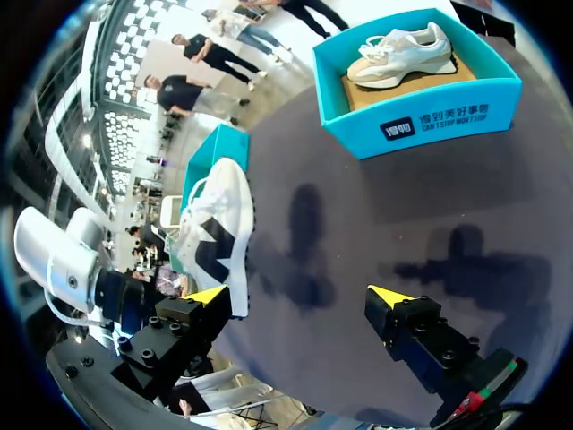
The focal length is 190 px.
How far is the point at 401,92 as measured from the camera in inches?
12.18

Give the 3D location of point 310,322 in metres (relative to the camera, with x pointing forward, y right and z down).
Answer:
(0.400, 0.027, 0.241)

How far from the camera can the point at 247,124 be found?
2.35 meters

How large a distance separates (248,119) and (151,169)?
5190 mm

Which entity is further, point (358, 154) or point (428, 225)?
point (358, 154)

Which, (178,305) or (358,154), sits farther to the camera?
(358,154)

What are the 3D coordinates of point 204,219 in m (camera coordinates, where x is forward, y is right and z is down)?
(0.261, -0.143, -0.002)

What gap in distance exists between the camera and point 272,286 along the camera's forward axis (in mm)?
494

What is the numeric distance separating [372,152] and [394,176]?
2.55 inches

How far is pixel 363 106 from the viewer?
0.37m

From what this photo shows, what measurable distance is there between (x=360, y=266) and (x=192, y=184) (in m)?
0.84

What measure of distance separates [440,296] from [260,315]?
0.48 meters

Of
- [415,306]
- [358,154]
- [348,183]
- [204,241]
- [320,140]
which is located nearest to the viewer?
[415,306]

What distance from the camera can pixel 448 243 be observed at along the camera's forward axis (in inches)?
9.53

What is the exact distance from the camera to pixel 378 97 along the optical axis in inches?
13.64

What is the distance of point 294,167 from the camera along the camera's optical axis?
50.1 cm

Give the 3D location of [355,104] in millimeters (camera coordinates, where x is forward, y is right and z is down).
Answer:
(385, 140, -285)

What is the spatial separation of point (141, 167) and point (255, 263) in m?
7.01

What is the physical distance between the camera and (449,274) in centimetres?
23.2

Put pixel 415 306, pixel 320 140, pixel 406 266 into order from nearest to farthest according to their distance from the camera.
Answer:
pixel 415 306 → pixel 406 266 → pixel 320 140

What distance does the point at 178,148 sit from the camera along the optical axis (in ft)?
16.20

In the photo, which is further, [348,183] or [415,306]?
[348,183]

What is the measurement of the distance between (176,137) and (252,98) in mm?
4667
